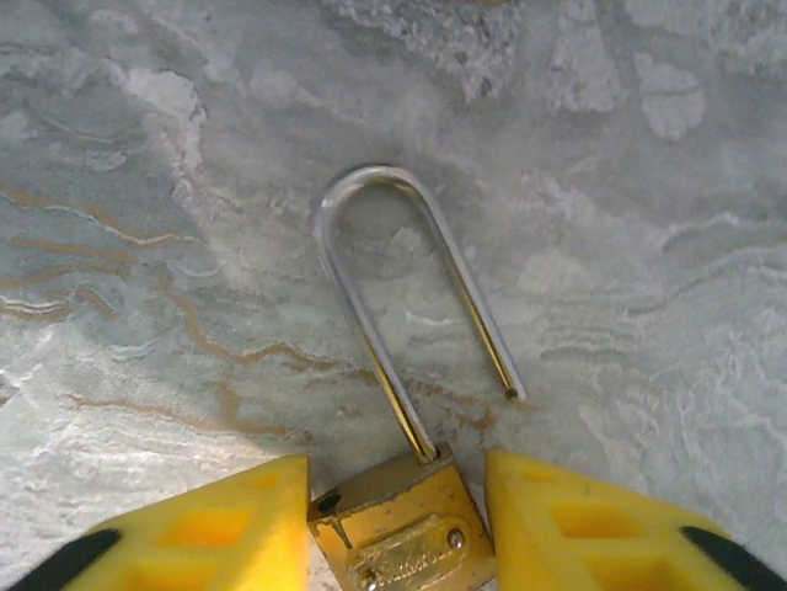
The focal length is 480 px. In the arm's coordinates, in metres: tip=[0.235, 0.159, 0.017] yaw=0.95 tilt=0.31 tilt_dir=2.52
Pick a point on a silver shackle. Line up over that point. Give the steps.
Silver shackle: pixel (373, 174)
Spot straight below the gripper: (400, 478)
Gap right in the picture: about -0.003 m
Gap up in the picture: about 0.058 m
Picture right, in the arm's axes = (cos(yaw), sin(yaw)) = (cos(0.95), sin(0.95)) = (0.582, 0.813)
Picture up, in the arm's axes = (-sin(yaw), cos(yaw)) = (-0.813, 0.582)
Move = gap right * picture right + gap up * picture up = -0.003 * (0.582, 0.813) + 0.058 * (-0.813, 0.582) = (-0.049, 0.031) m
New position = tip + move = (0.235, 0.159) + (-0.049, 0.031) = (0.186, 0.190) m
Length of the move = sqrt((-0.049)^2 + 0.031^2) = 0.058 m
Lined up to begin with (within 0.02 m)? 0.058 >= 0.02, so no
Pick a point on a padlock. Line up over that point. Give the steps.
Padlock: pixel (402, 531)
Spot straight below the gripper: (400, 478)
Gap right in the picture: about 0.001 m
Gap up in the picture: about -0.008 m
Picture right, in the arm's axes = (cos(yaw), sin(yaw)) = (cos(0.95), sin(0.95)) = (0.582, 0.813)
Picture up, in the arm's axes = (-sin(yaw), cos(yaw)) = (-0.813, 0.582)
Move = gap right * picture right + gap up * picture up = 0.001 * (0.582, 0.813) + (-0.008) * (-0.813, 0.582) = (0.007, -0.004) m
New position = tip + move = (0.235, 0.159) + (0.007, -0.004) = (0.242, 0.155) m
Length of the move = sqrt(0.007^2 + (-0.004)^2) = 0.008 m
Lined up to begin with (within 0.02 m)? 0.008 < 0.02, so yes
